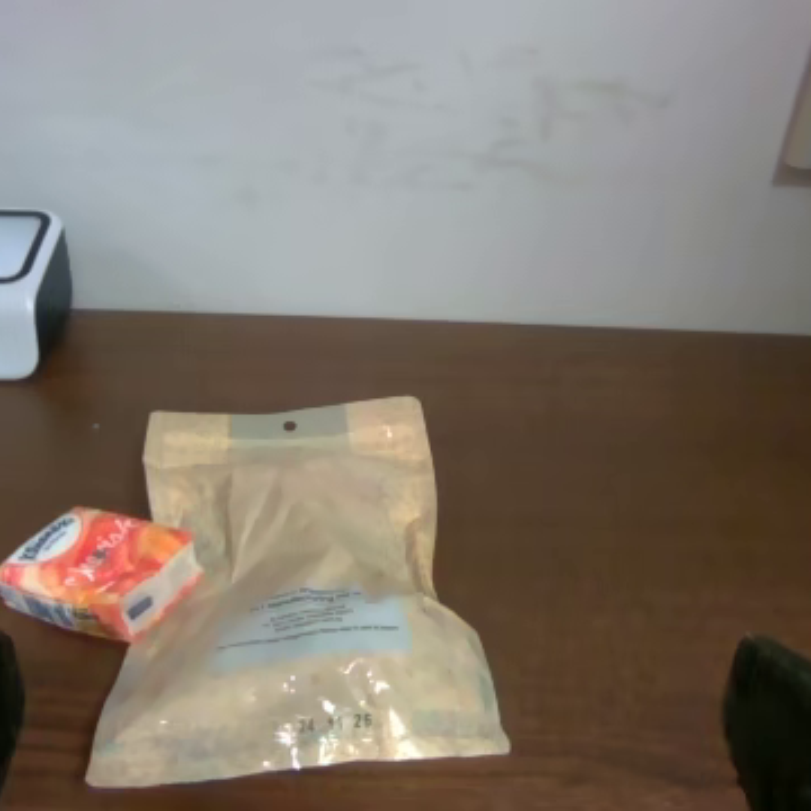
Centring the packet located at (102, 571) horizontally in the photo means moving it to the right.
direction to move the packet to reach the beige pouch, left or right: right
